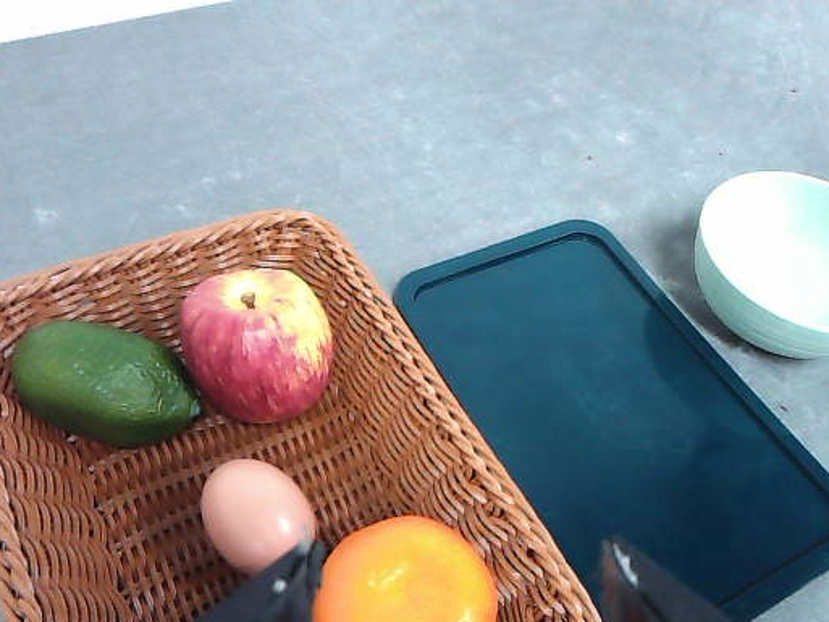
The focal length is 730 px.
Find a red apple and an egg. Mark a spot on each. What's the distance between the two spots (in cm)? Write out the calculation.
Red apple: pixel (254, 323), depth ≈ 33.7 cm
Egg: pixel (257, 516), depth ≈ 31.6 cm
Offset across the image ≈ 8.5 cm
Depth offset = 33.7 - 31.6 = 2.1 cm
Total distance = √(offset across the image² + depth offset²) = √(8.5² + 2.1²) = 8.8 cm
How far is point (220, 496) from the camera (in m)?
0.32
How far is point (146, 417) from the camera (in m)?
0.34
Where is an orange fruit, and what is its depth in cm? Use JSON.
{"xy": [404, 606], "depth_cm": 28.1}
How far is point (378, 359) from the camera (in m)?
0.38
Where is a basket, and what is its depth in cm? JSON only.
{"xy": [102, 558], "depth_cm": 33.2}
